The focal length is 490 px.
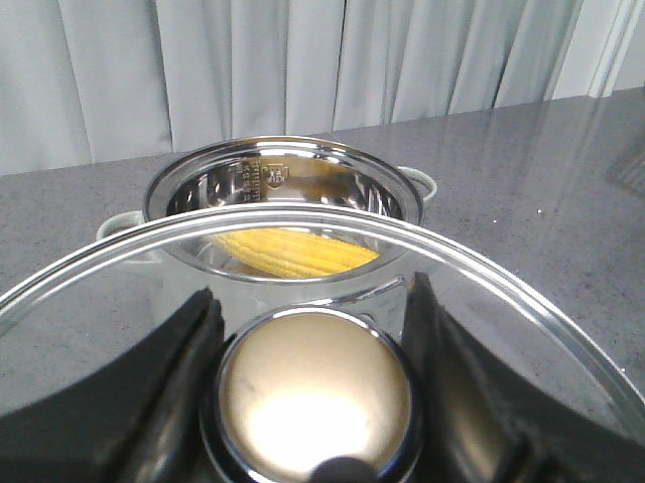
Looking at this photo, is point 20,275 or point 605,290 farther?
point 605,290

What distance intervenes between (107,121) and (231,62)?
198 mm

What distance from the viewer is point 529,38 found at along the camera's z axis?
3.257 feet

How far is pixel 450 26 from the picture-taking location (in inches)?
34.91

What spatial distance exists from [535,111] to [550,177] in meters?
0.322

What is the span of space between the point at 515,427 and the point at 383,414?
1.04 inches

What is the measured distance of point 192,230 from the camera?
198 mm

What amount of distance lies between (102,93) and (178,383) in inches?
27.00

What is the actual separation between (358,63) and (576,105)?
0.564 m

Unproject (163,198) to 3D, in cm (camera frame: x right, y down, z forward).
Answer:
(-13.2, -1.7, 41.1)

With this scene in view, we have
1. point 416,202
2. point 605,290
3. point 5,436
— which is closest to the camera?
point 5,436

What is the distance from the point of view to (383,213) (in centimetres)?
45.4

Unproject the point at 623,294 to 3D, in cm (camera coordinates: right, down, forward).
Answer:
(33.2, 8.3, 55.2)

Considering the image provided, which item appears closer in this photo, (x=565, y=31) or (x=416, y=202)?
(x=416, y=202)

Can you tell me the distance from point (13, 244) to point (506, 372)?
60.8cm

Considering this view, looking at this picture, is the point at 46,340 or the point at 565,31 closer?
the point at 46,340

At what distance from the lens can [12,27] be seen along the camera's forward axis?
0.593m

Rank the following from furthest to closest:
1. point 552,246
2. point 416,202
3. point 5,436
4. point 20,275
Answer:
point 552,246 → point 20,275 → point 416,202 → point 5,436

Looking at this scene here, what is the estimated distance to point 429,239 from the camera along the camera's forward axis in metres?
0.195

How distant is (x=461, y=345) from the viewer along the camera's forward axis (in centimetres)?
9.2

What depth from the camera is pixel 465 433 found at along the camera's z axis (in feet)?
0.266

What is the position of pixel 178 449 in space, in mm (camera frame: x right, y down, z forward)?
(-24, 39, 84)

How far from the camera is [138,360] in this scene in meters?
0.084
